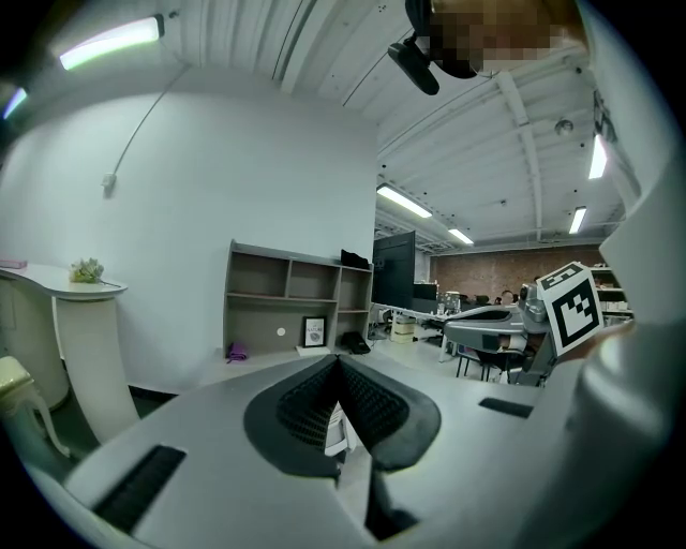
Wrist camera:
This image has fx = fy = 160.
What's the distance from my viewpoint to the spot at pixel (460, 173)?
1.916 m
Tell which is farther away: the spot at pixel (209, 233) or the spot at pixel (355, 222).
The spot at pixel (355, 222)
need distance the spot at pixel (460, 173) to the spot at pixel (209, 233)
3.082 m
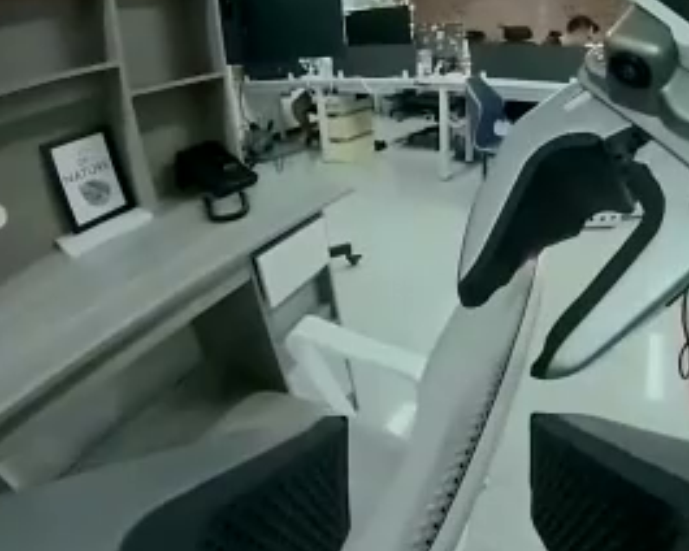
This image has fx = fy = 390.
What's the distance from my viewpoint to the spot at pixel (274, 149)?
1.744 m
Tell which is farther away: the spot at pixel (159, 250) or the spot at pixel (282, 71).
The spot at pixel (282, 71)
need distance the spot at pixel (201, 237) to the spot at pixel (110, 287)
0.191 m
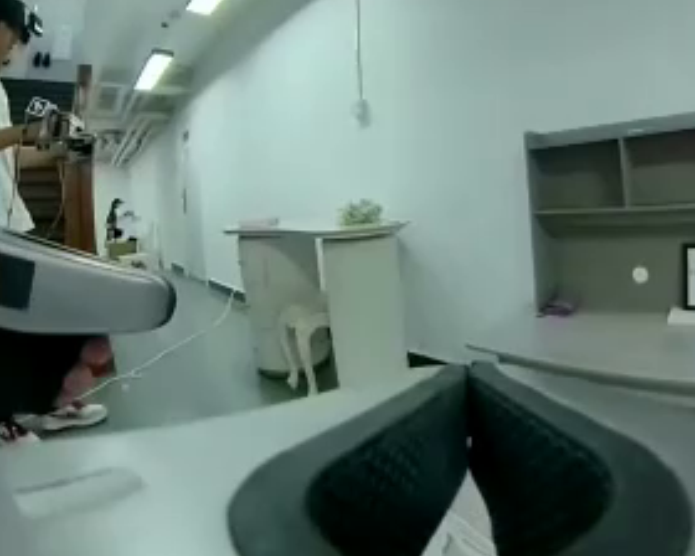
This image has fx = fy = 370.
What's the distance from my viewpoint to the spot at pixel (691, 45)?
0.628 m
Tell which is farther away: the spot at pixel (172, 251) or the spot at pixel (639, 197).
The spot at pixel (172, 251)
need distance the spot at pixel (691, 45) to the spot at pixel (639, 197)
0.501 m
